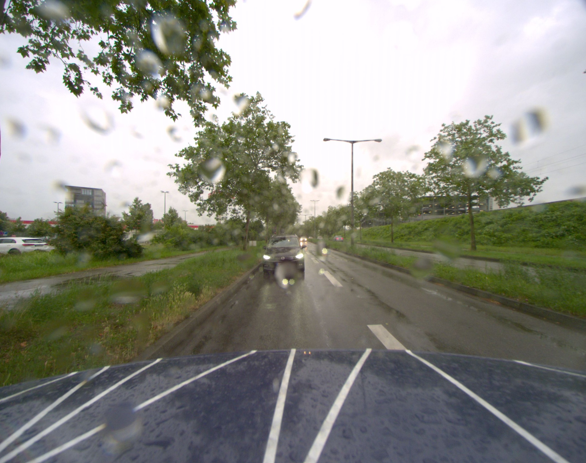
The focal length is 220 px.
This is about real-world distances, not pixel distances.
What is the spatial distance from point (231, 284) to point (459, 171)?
18.5 m

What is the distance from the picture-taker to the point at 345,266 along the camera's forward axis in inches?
465

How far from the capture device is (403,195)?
35145mm

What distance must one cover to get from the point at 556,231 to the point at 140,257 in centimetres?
3840

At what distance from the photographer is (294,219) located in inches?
2335

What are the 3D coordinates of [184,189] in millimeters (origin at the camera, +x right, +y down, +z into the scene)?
(-6595, -2535, 13637)

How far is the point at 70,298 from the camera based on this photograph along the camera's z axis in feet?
15.5

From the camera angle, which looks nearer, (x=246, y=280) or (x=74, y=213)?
(x=246, y=280)

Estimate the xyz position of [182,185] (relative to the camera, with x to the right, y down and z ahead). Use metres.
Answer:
(-6.68, -2.77, 13.61)

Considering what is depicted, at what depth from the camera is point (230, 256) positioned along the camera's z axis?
11921mm

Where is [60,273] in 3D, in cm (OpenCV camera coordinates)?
(-1003, 181, 963)

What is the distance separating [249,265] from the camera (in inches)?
426

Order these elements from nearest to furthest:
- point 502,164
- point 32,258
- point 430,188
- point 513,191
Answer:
point 32,258
point 502,164
point 513,191
point 430,188

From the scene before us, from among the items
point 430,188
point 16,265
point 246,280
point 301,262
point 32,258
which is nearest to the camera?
point 246,280

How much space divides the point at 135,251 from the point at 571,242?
121 feet

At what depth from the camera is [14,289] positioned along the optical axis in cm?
714

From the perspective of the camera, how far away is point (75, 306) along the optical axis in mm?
4460

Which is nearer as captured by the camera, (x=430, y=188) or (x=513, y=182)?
(x=513, y=182)

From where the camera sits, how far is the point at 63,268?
1055 cm

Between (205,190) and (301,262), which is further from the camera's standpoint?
(205,190)

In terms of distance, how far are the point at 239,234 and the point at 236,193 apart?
21.1 m

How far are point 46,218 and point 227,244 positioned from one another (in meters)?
52.8

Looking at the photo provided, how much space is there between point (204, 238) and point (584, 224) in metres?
39.5
